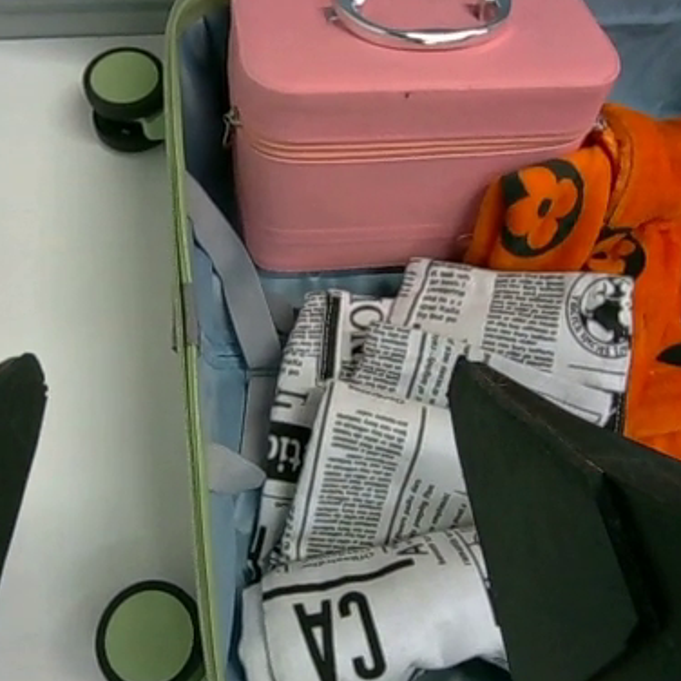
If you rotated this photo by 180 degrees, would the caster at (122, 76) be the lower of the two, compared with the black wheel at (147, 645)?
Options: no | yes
yes
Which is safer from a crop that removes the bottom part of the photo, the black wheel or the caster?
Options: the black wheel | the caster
the caster
